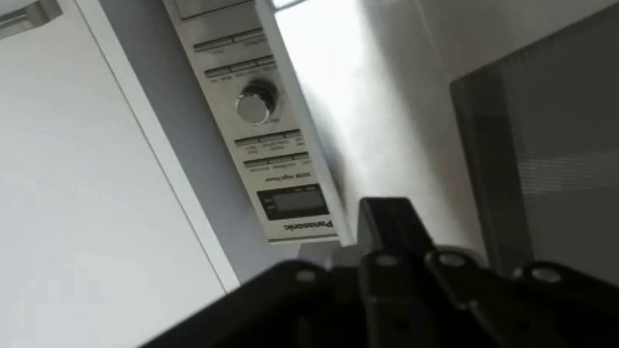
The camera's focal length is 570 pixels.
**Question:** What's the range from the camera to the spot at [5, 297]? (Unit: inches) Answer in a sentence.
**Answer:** From the viewpoint of this photo, the spot at [5, 297] is 26.3 inches away.

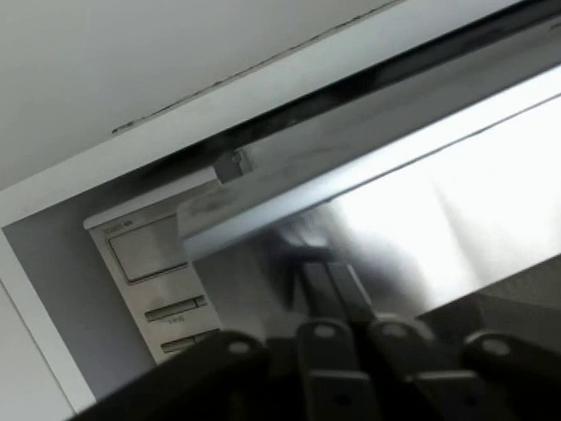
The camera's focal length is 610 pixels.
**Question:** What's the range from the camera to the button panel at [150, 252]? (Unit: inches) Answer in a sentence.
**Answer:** From the viewpoint of this photo, the button panel at [150, 252] is 12.9 inches away.

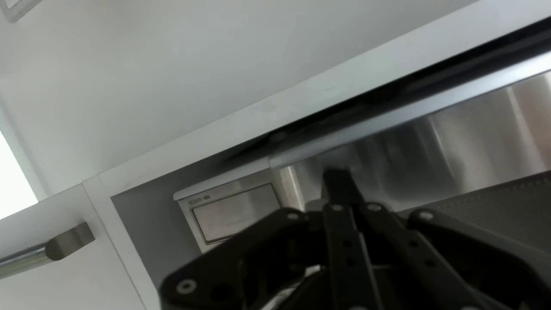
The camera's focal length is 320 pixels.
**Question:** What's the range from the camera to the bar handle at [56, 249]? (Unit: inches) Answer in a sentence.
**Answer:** From the viewpoint of this photo, the bar handle at [56, 249] is 8.8 inches away.

